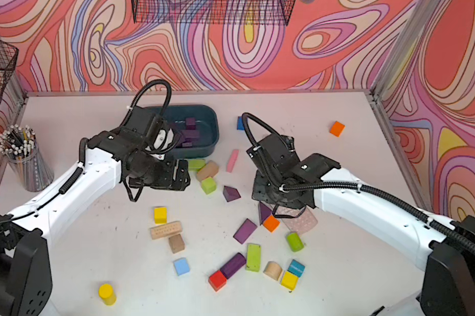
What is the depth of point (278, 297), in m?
0.839
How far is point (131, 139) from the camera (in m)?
0.675
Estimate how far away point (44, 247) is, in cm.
44.1
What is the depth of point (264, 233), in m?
0.926
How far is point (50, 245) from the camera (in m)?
0.476
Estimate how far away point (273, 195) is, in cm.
71.7
